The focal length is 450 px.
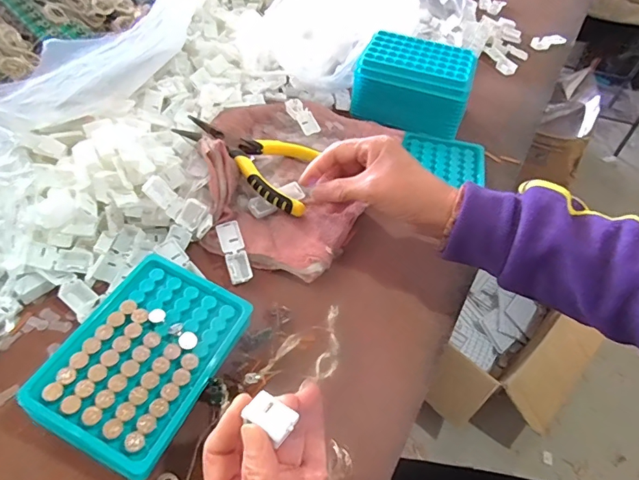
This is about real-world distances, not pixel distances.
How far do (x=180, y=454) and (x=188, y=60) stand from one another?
45.5 centimetres

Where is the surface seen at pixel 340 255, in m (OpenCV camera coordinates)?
(0.019, 0.014, 0.421)

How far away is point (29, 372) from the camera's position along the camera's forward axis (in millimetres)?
343

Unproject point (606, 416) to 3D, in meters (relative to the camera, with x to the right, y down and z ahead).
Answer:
(0.675, 0.415, 1.066)

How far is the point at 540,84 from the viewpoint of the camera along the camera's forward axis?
0.636m

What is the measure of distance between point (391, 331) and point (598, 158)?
5.848ft

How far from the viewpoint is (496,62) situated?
67.4 centimetres

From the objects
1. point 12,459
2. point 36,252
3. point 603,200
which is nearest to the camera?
point 12,459

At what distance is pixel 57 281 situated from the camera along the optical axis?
1.213 feet

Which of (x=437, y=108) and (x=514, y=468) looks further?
(x=514, y=468)

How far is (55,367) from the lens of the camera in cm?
29.8

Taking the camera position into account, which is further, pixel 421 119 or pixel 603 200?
pixel 603 200

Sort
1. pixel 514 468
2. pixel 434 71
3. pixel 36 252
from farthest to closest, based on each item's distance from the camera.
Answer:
pixel 514 468, pixel 434 71, pixel 36 252

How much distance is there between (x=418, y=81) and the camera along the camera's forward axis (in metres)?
0.504

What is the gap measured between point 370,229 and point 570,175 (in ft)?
3.661

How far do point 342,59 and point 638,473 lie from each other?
1.122m

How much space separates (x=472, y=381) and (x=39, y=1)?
96.9 centimetres

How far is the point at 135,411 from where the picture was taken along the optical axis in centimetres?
29.1

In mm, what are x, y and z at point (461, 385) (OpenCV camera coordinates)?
(308, 314, 980)

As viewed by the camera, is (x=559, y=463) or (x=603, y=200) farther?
(x=603, y=200)

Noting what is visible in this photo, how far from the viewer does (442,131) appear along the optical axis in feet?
1.763

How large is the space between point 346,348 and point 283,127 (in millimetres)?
287

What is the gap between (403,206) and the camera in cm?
36.5
